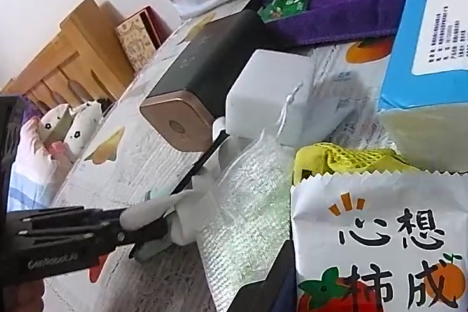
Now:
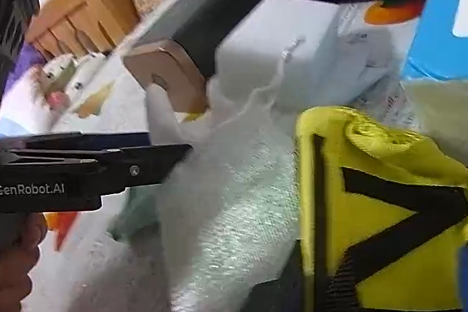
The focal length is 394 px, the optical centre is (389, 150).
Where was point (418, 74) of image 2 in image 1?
[388, 106]
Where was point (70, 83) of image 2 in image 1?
[69, 132]
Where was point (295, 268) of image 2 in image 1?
on the gripper
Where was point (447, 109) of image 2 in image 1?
[414, 129]
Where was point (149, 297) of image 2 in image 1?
[189, 306]
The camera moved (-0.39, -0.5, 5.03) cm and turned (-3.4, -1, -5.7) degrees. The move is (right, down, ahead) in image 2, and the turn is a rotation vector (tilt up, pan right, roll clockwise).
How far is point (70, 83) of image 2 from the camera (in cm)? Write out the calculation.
Same point in image 1: (69, 132)
Lens distortion: too large to triangulate
Depth by eye ≈ 99.4 cm
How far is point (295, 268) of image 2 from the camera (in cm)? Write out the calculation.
Same point in image 1: it moves with the camera, so can't triangulate
Depth by eye ≈ 10.2 cm
